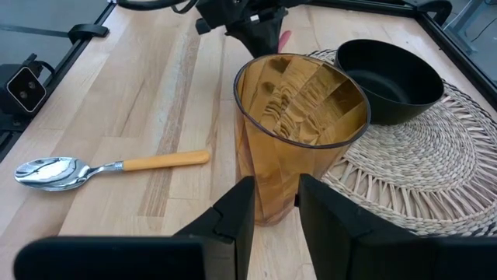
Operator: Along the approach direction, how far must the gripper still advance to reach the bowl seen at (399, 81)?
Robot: about 0.335 m
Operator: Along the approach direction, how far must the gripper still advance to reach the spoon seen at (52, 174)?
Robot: about 0.124 m
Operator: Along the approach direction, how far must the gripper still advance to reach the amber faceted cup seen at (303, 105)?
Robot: about 0.116 m
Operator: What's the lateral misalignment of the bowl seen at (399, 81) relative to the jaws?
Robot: right by 0.243 m
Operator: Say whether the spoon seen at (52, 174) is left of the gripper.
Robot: yes
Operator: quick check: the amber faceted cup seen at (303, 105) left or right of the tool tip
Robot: right
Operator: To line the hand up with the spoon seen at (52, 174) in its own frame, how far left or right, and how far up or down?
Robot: left by 0.208 m, then down by 0.063 m
